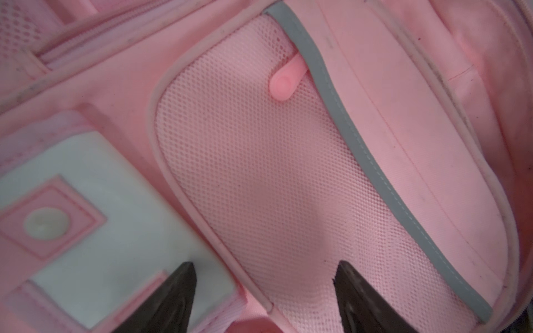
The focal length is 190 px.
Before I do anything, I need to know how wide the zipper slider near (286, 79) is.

13 millimeters

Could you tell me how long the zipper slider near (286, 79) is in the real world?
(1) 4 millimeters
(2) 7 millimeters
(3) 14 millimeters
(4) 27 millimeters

4

